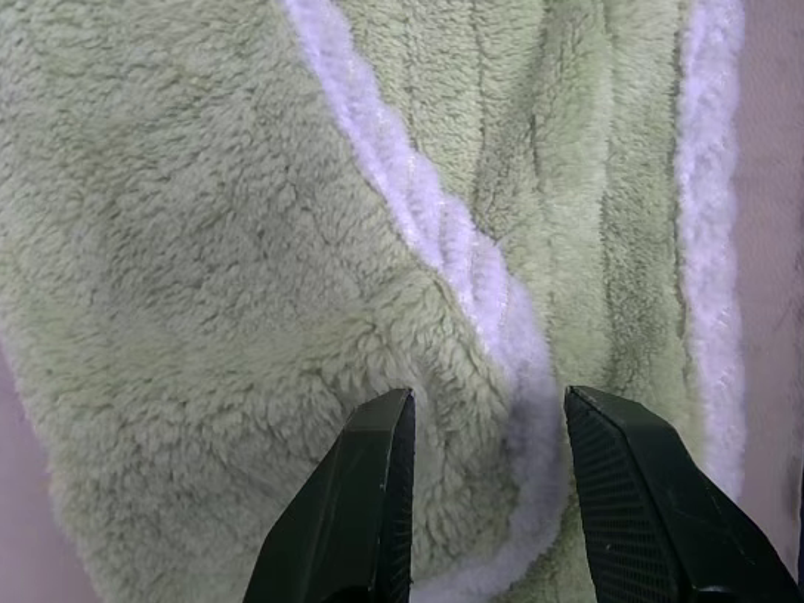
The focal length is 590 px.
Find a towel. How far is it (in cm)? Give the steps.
Location: (254, 215)
Edge pixels: (8, 354), (738, 354)
Size in the image = 738 − 8 = 730 px
True size ≈ 13.1 cm
Depth = focal length × true size / size in the image = 590 × 13.1 / 730 = 10.6 cm
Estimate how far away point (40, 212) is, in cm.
10.6
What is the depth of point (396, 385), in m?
0.100
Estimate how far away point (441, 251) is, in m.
0.102
